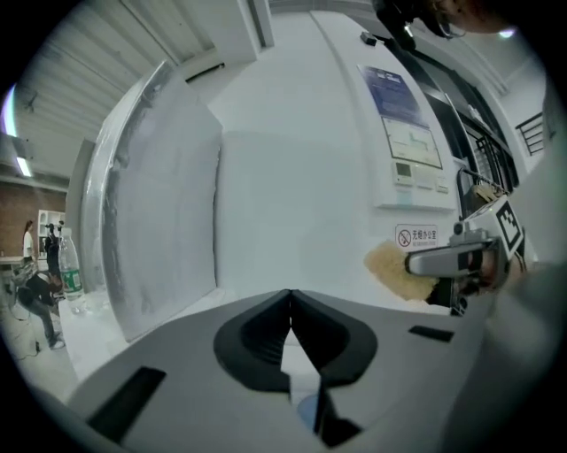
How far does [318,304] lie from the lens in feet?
0.260

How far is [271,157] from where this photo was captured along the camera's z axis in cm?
46.6

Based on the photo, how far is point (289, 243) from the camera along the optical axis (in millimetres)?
449

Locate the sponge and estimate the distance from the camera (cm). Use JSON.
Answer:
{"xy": [391, 265], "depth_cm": 13.2}

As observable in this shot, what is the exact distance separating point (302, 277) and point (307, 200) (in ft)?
0.873

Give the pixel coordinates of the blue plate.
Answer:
[307,410]

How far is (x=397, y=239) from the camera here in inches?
16.28

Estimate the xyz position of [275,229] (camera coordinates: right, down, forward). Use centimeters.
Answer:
(-3.5, 1.2, 45.6)

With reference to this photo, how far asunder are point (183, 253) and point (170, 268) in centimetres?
5.8

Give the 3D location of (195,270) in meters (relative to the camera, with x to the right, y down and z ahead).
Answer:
(-0.275, 0.136, 0.352)

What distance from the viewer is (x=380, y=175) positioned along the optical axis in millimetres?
395

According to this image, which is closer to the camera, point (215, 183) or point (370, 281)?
point (370, 281)

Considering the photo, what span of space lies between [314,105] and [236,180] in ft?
1.549

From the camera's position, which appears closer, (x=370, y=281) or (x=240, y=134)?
(x=370, y=281)

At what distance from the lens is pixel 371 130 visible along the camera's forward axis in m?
0.403

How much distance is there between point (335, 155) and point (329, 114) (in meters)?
0.206

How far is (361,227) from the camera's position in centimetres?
42.8

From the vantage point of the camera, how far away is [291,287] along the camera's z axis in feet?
1.448
